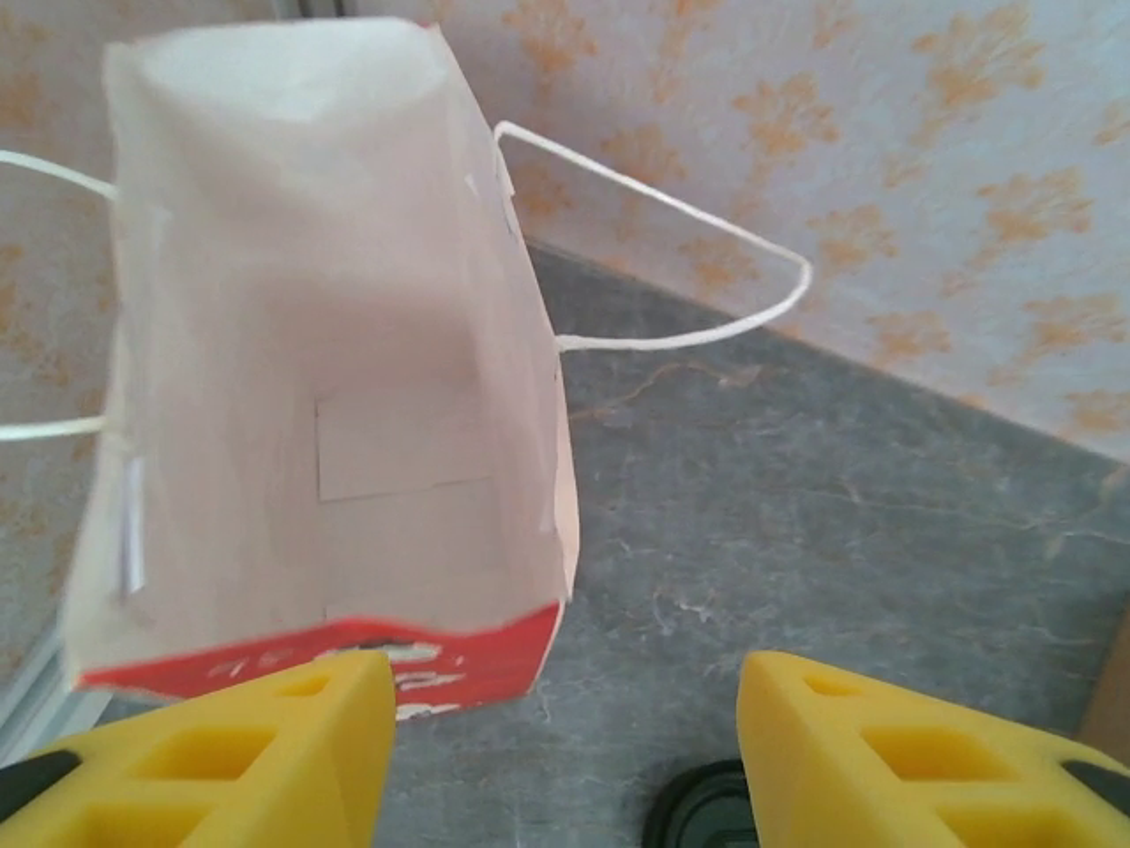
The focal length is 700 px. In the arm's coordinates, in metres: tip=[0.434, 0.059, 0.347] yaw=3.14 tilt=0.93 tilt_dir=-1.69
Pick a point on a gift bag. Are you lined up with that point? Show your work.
Gift bag: pixel (336, 467)
Where the gripper would land if lowered vertically: (486, 752)
Offset right in the picture ~ -0.102 m
Offset up in the picture ~ 0.165 m
Picture right, in the arm's axes = (cos(yaw), sin(yaw)) = (cos(3.14), sin(3.14)) = (-1.000, 0.002)
Picture up, in the arm's axes = (-sin(yaw), cos(yaw)) = (-0.002, -1.000)
Move = offset right * picture right + offset up * picture up = -0.102 * (-1.000, 0.002) + 0.165 * (-0.002, -1.000) = (0.102, -0.165) m
Target = tip + move = (0.434, 0.059) + (0.102, -0.165) = (0.536, -0.106) m
Length of the move = sqrt(0.102**2 + (-0.165)**2) = 0.194 m
Lined up (within 0.02 m)? 0.194 >= 0.02, so no
